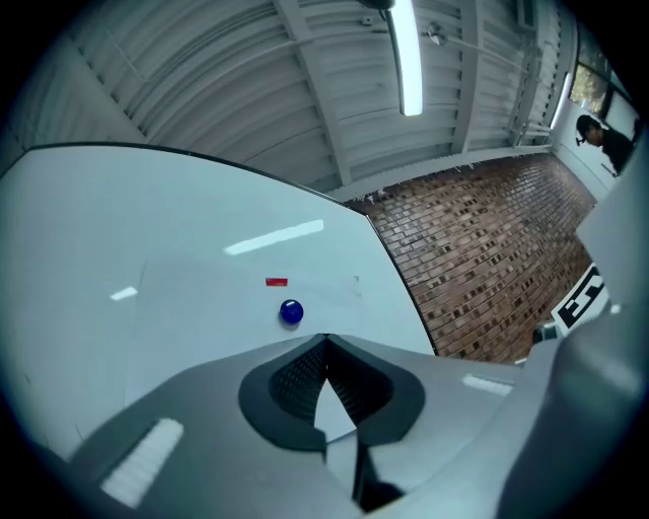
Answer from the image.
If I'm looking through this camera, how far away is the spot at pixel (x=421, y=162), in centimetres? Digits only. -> 136
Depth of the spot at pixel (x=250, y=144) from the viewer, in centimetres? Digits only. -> 111
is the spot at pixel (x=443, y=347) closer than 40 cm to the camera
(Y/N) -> N
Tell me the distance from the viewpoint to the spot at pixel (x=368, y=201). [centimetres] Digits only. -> 132
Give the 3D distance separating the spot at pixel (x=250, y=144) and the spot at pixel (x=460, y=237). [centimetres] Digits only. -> 190
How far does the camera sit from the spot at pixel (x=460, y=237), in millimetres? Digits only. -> 910
